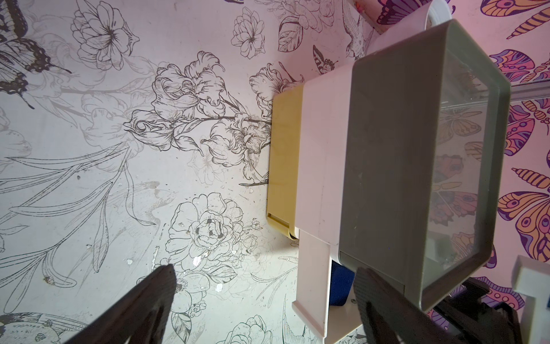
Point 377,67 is 6.7 inches above the tabletop.
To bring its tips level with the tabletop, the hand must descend 7.7 inches.
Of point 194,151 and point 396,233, point 396,233 is higher.
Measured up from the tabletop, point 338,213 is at 5.6 inches.
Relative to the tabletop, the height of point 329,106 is 4.8 inches.
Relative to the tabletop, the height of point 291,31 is 0.0 inches.
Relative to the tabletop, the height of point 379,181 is 7.1 inches.
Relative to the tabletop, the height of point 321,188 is 4.6 inches.
